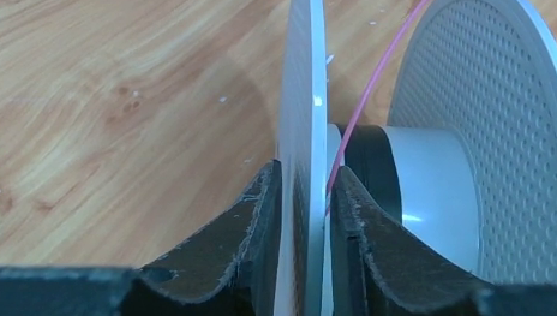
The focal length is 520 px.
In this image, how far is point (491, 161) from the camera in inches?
6.55

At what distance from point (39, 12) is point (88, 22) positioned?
0.030 metres

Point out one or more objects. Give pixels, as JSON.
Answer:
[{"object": "thin pink cable", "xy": [401, 31]}]

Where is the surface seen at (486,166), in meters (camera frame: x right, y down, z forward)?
(0.069, 0.003, 0.168)

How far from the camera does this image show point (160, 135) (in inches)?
12.18

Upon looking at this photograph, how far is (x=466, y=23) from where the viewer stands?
17.8cm

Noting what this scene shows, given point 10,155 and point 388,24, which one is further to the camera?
point 388,24

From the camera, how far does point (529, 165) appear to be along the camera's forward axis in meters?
0.146

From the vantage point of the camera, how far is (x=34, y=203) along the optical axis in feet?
0.987

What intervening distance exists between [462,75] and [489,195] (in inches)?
1.76

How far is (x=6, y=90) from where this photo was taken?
0.308m

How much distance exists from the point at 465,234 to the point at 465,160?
2.6 centimetres

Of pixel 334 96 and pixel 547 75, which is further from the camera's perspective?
pixel 334 96

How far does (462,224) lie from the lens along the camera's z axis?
172 millimetres

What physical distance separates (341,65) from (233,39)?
0.226 feet

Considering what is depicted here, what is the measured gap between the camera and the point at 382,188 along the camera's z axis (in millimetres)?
179

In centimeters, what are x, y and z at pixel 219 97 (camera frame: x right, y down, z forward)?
(-3.5, -3.7, 31.4)
